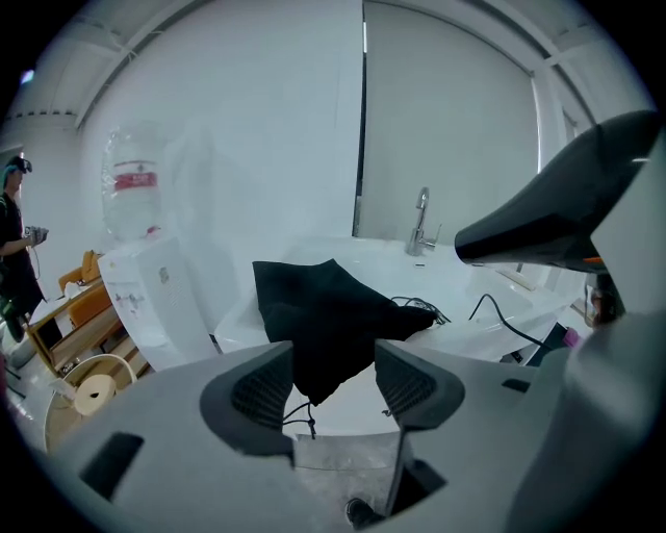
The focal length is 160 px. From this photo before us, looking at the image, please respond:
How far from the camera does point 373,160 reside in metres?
0.64

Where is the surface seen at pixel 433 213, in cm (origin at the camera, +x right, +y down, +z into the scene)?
(52.3, -26.5, 71.7)

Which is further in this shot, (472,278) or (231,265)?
(231,265)

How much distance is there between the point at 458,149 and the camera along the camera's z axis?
1.920 feet

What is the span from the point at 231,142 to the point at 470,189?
1.22 metres

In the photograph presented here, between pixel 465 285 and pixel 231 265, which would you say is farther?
pixel 231 265

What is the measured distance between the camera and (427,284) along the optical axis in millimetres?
570

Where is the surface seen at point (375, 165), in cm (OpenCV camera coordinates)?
(19.7, -46.7, 64.9)

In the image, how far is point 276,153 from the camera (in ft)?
1.74

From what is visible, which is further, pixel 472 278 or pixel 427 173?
pixel 427 173

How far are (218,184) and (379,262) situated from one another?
785mm

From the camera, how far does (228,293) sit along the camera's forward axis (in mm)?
778

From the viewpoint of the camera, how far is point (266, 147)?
0.52 m

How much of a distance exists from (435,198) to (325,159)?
22.84 inches

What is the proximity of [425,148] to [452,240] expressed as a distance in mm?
519

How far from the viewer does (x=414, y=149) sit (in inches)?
24.06

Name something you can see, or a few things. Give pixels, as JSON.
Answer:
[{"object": "bag", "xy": [328, 312]}]

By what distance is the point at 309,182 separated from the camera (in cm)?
57.0
